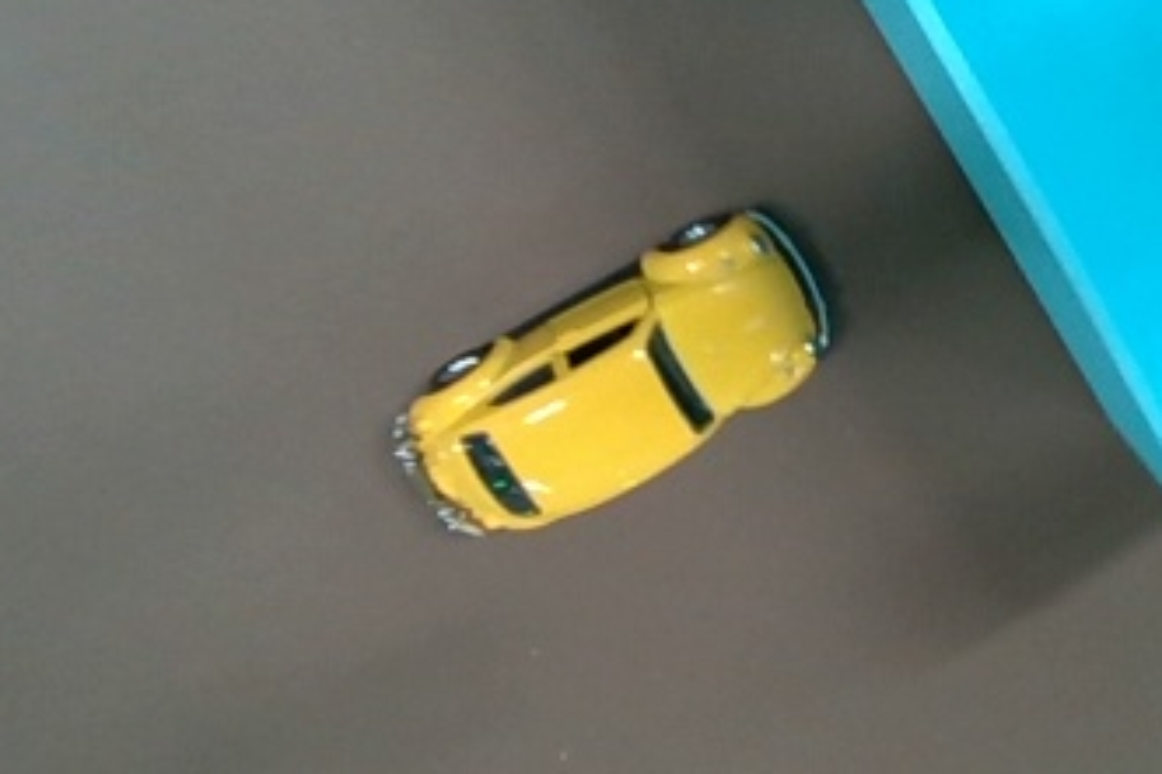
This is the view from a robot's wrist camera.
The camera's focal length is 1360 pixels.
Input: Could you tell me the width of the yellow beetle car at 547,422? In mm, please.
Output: Maybe 49 mm.
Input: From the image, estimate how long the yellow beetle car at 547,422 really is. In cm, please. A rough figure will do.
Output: My estimate is 11 cm.
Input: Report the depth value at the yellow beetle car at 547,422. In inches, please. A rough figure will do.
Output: I'd say 13 in.
